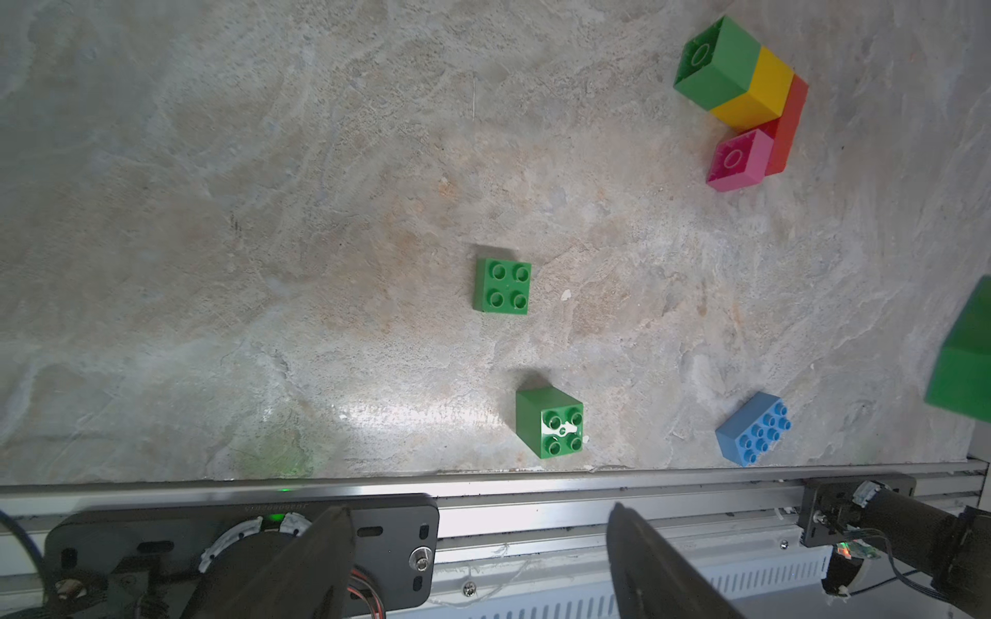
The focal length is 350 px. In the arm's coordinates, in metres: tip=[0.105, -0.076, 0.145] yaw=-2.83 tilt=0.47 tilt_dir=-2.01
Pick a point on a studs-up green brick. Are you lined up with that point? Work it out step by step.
Studs-up green brick: at (548, 411)
Spot straight below the gripper: (411, 380)
Offset right in the image ≈ 0.080 m
Offset up in the image ≈ -0.016 m
Image right, in the arm's axes = (cos(yaw), sin(yaw)) = (cos(-2.83), sin(-2.83)) = (-0.952, -0.307)
Image up, in the arm's axes = (-sin(yaw), cos(yaw)) = (0.307, -0.952)
Move = offset right · image right + offset up · image up = 0.080 · (-0.952, -0.307) + (-0.016) · (0.307, -0.952) = (-0.081, -0.009) m
New position = tip + move = (0.105, -0.076) + (-0.081, -0.009) = (0.024, -0.085) m
Length of the move = √((-0.081)² + (-0.009)²) = 0.081 m
Lined up (within 0.02 m)? 0.081 ≥ 0.02, so no
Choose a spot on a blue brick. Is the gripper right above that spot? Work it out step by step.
Blue brick: at (748, 435)
Spot straight below the gripper: (411, 380)
Offset right in the image ≈ 0.293 m
Offset up in the image ≈ -0.068 m
Image right, in the arm's axes = (cos(yaw), sin(yaw)) = (cos(-2.83), sin(-2.83)) = (-0.952, -0.307)
Image up, in the arm's axes = (-sin(yaw), cos(yaw)) = (0.307, -0.952)
Move = offset right · image right + offset up · image up = 0.293 · (-0.952, -0.307) + (-0.068) · (0.307, -0.952) = (-0.300, -0.025) m
New position = tip + move = (0.105, -0.076) + (-0.300, -0.025) = (-0.195, -0.101) m
Length of the move = √((-0.300)² + (-0.025)²) = 0.301 m
Lined up (within 0.02 m)? 0.301 ≥ 0.02, so no
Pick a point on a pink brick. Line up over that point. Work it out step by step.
Pink brick: at (741, 156)
Spot straight below the gripper: (411, 380)
Offset right in the image ≈ 0.247 m
Offset up in the image ≈ 0.147 m
Image right, in the arm's axes = (cos(yaw), sin(yaw)) = (cos(-2.83), sin(-2.83)) = (-0.952, -0.307)
Image up, in the arm's axes = (-sin(yaw), cos(yaw)) = (0.307, -0.952)
Move = offset right · image right + offset up · image up = 0.247 · (-0.952, -0.307) + 0.147 · (0.307, -0.952) = (-0.190, -0.216) m
New position = tip + move = (0.105, -0.076) + (-0.190, -0.216) = (-0.085, -0.292) m
Length of the move = √((-0.190)² + (-0.216)²) = 0.288 m
Lined up before the move (within 0.02 m)? 0.288 ≥ 0.02, so no
